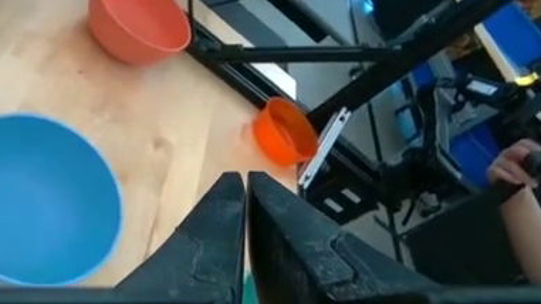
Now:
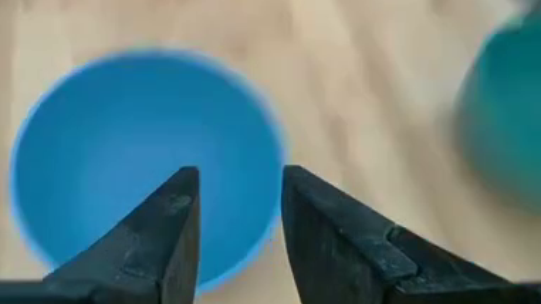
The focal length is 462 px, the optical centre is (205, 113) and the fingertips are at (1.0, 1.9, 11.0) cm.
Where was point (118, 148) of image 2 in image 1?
[12, 178]
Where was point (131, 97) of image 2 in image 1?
[46, 153]
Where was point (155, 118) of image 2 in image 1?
[49, 176]
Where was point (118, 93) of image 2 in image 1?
[41, 145]
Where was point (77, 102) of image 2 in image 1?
[14, 133]
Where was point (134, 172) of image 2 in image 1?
[10, 200]
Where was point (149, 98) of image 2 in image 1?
[56, 162]
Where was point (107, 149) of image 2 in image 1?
[4, 174]
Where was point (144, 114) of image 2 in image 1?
[44, 168]
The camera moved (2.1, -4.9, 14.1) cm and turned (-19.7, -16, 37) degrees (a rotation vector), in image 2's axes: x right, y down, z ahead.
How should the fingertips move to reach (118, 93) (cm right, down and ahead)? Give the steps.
Match in image 1: (41, 145)
Lens distortion: small
Without the rotation = (41, 145) rotated by (19.7, 16, -37) degrees = (169, 45)
Disparity in x = 169 - 118 = 51 px
Pixels from centre = 169 - 205 = -36 px
Depth = (focal length * move right - pixels from centre * move ahead) / disparity = (462 * 2.1 - (-36) * 14.1) / 51 = (970.2 - (-507.6)) / 51 = 1477.8 / 51 = 29.0 cm
Right of the camera = (x - centre x) * depth / focal length = (118 - 205) * 29.0 / 462 = -5.5 cm
Down from the camera = (y - centre y) * depth / focal length = (93 - 113) * 29.0 / 462 = -1.3 cm
Offset = (right, down, depth) - fingertips = (-5.5, -1.3, 29.0) - (1.0, 1.9, 11.0) = (-6.5, -3.2, 18.0) cm
Between the fingers? no
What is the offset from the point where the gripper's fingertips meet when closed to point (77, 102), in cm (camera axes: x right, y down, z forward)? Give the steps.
Match in image 1: (14, 133)
Lens distortion: small
Without the rotation = (14, 133) rotated by (19.7, 16, -37) degrees = (143, 52)
Disparity in x = 143 - 77 = 66 px
Pixels from centre = 143 - 205 = -62 px
Depth = (focal length * move right - pixels from centre * move ahead) / disparity = (462 * 2.1 - (-62) * 14.1) / 66 = (970.2 - (-874.2)) / 66 = 1844.4 / 66 = 27.9 cm
Right of the camera = (x - centre x) * depth / focal length = (77 - 205) * 27.9 / 462 = -7.7 cm
Down from the camera = (y - centre y) * depth / focal length = (102 - 113) * 27.9 / 462 = -0.7 cm
Offset = (right, down, depth) - fingertips = (-7.7, -0.7, 27.9) - (1.0, 1.9, 11.0) = (-8.7, -2.6, 16.9) cm
Between the fingers? no
